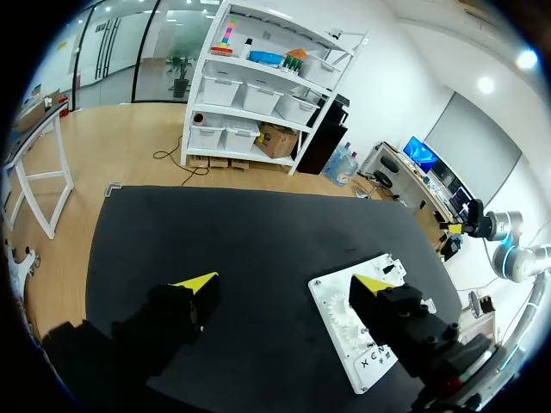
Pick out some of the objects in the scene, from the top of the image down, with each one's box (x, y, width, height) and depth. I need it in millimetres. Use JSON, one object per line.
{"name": "white metal shelf", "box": [206, 53, 125, 43], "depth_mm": 1132}
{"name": "white storage bin", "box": [300, 54, 42, 35], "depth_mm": 1124}
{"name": "white storage bin", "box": [203, 73, 40, 33], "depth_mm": 1042}
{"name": "white storage bin", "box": [244, 81, 40, 33], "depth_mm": 1232}
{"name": "white metal shelf", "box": [192, 91, 120, 42], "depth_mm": 1240}
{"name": "white storage bin", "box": [276, 93, 43, 32], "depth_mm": 1364}
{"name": "white storage bin", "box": [189, 114, 37, 35], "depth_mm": 1316}
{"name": "white storage bin", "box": [225, 118, 35, 35], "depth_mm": 1426}
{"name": "cardboard box", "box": [255, 123, 44, 35], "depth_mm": 1571}
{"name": "computer monitor", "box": [404, 137, 34, 36], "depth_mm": 2351}
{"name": "white metal shelf", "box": [187, 141, 107, 25], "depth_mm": 1631}
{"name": "large water bottle", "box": [321, 142, 29, 34], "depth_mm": 2030}
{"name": "white desk", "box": [359, 142, 100, 80], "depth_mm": 2498}
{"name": "large water bottle", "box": [330, 151, 29, 35], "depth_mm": 2017}
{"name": "cardboard box", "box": [188, 155, 21, 13], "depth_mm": 1410}
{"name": "cardboard box", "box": [209, 157, 19, 11], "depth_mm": 1496}
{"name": "cardboard box", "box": [231, 159, 18, 11], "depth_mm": 1621}
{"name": "white plastic board", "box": [308, 254, 98, 140], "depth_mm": 358}

